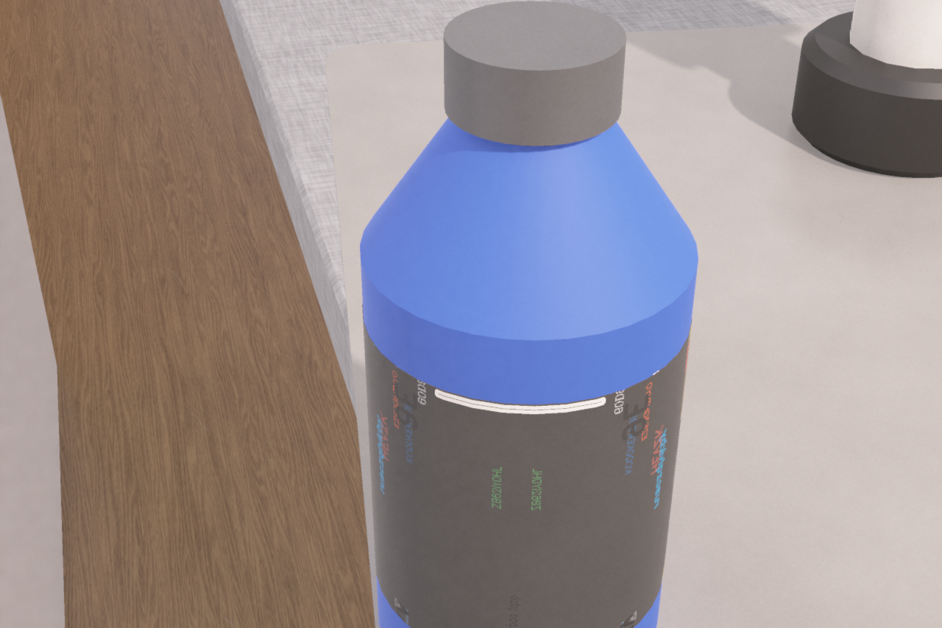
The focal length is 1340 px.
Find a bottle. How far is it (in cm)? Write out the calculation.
Location: (525, 341)
Edges: (363, 314), (692, 314)
Span in pixels = 692 - 363 = 329 px
Real span ≈ 5.8 cm
Depth = focal length * real span / span in pixels = 1340 * 5.8 / 329 = 23.6 cm
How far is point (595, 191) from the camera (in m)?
0.220
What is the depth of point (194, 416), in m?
1.848
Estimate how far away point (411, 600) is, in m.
0.263
